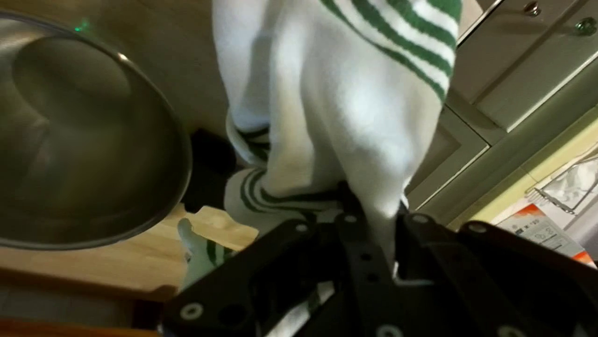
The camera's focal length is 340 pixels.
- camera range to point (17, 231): 29.3 cm
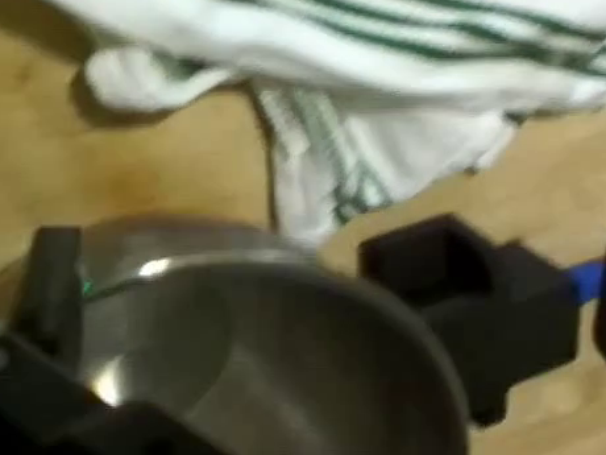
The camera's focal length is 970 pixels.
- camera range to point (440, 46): 39.6 cm
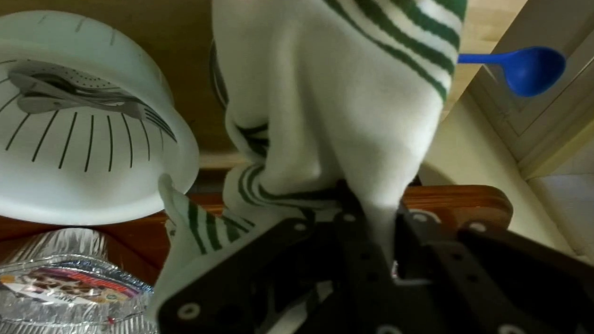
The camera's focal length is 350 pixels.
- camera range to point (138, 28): 41.2 cm
